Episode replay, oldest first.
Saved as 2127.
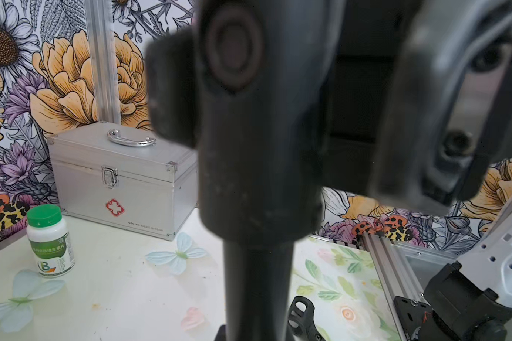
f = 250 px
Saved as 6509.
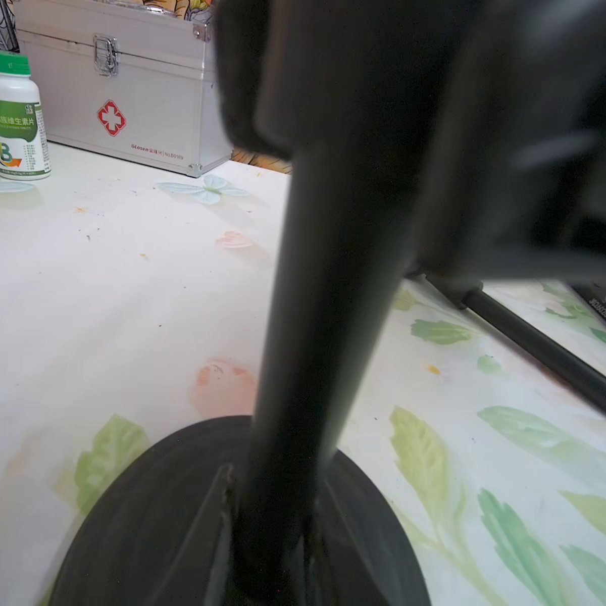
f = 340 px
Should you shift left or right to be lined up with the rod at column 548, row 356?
Right

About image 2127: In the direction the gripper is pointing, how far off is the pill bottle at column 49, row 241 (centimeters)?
~24.9 centimeters

